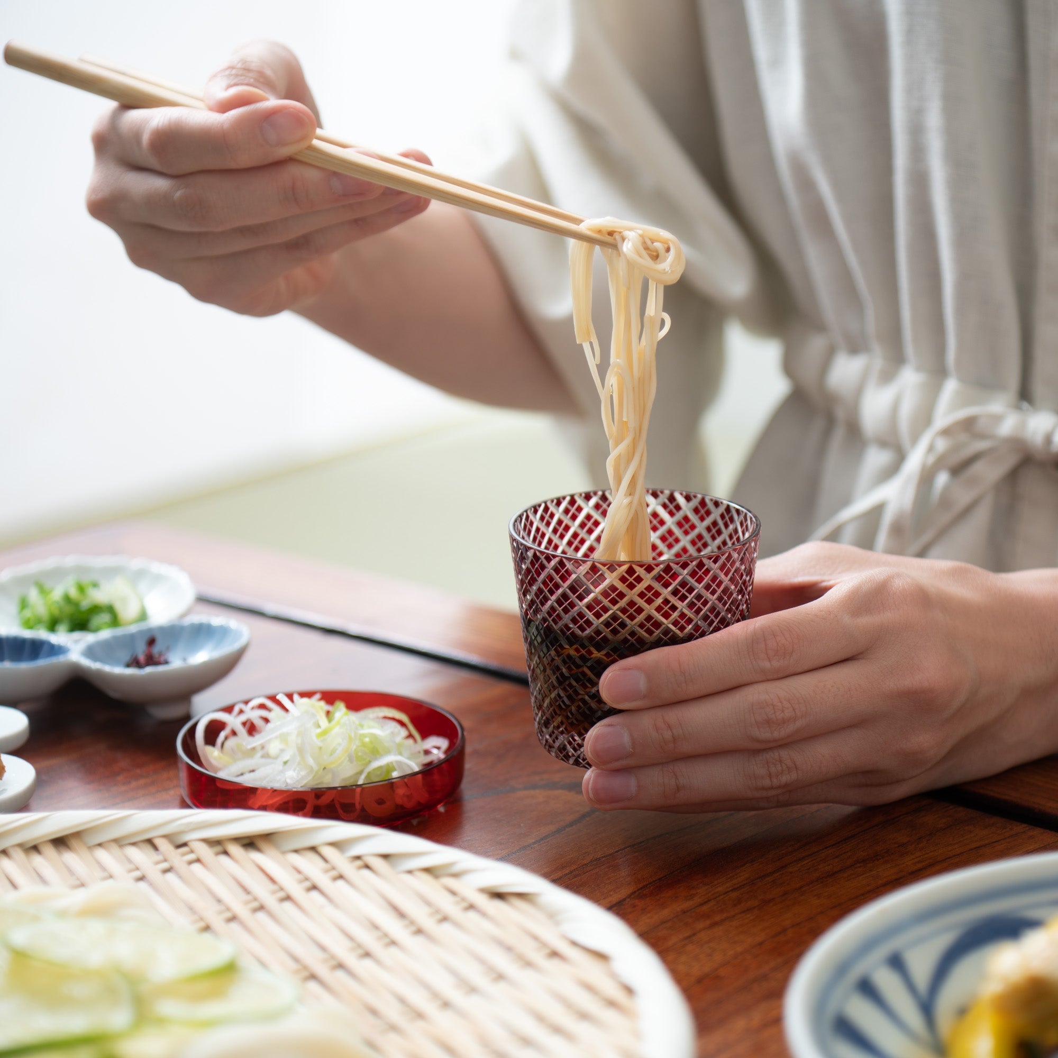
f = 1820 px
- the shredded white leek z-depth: 58.3 centimeters
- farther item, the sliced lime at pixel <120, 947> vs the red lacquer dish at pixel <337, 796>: The red lacquer dish
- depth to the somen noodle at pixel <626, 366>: 61.4 centimeters
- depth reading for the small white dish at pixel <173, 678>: 65.4 centimeters
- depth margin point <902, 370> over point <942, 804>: 25.0 centimeters
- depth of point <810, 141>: 82.1 centimeters
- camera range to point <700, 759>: 55.2 centimeters
